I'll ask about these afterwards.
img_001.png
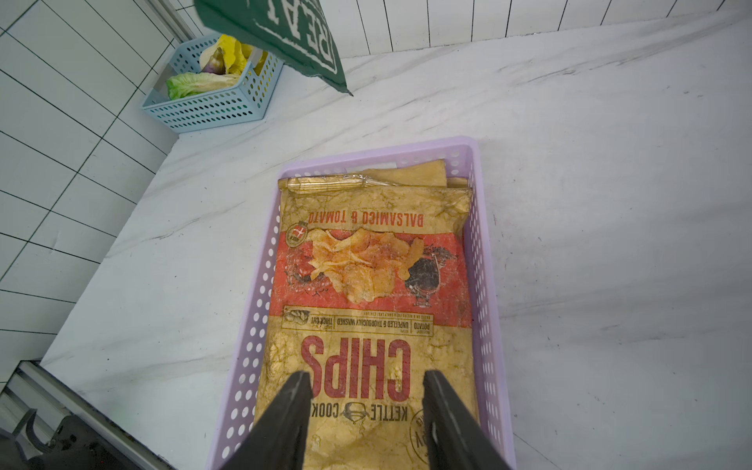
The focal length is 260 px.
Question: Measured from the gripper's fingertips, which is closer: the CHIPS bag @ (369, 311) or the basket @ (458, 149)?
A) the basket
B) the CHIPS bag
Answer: B

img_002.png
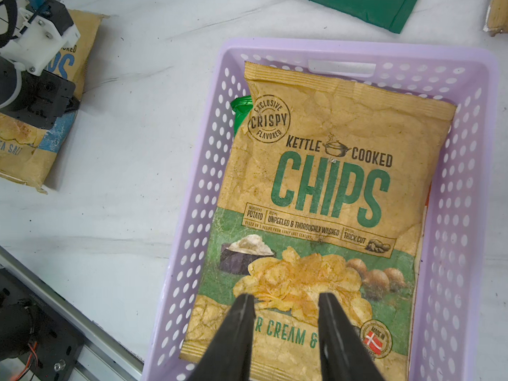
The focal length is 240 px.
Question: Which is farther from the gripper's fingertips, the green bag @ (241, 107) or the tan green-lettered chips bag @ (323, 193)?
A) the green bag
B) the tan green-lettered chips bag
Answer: A

